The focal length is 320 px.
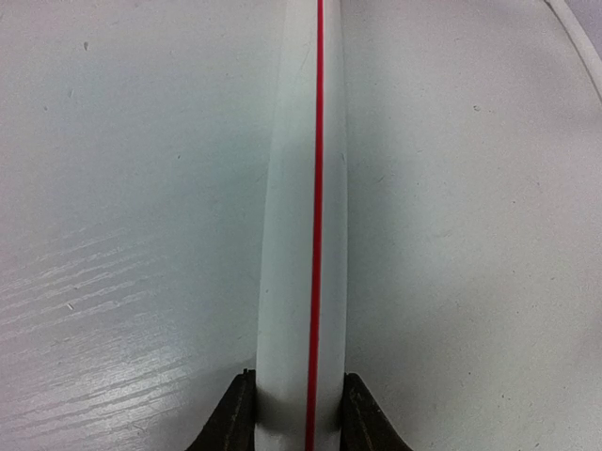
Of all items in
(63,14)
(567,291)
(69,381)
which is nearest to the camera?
(69,381)

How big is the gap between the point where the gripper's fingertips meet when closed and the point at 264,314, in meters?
0.027

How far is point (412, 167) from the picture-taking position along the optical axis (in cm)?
12.5

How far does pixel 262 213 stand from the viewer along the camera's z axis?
10.5 centimetres

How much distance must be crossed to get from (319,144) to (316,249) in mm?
37

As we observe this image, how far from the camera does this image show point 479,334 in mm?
115

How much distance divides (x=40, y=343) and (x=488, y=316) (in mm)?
170

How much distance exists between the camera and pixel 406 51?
0.143 metres

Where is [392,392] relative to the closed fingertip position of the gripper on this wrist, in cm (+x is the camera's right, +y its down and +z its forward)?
(3.3, 0.8, 0.8)

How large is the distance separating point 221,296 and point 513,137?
0.171 m

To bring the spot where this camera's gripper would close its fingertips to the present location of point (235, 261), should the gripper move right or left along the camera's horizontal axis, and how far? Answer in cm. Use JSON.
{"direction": "left", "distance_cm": 2.0}

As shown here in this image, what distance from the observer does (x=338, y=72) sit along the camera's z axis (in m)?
0.125

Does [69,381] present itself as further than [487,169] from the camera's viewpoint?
No

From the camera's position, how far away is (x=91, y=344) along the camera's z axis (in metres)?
0.082

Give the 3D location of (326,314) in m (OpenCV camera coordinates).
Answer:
(0.010, 0.026, 0.093)

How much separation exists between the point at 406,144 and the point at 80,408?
156 millimetres

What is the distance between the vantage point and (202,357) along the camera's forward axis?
90mm

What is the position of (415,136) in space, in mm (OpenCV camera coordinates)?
(52, -39, 130)

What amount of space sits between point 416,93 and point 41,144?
0.160 m

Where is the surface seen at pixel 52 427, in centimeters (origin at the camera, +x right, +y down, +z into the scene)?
(-7.9, 6.6, 7.1)

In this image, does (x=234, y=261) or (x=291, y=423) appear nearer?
(x=291, y=423)

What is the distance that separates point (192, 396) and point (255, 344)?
2.6cm

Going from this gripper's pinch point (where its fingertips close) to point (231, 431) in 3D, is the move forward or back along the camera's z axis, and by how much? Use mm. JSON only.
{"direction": "back", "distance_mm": 32}

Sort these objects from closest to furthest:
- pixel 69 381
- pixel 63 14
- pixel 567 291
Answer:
pixel 69 381, pixel 63 14, pixel 567 291

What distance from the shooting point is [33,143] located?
9.0 cm

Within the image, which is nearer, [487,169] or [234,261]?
[234,261]

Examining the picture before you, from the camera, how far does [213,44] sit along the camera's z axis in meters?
0.116
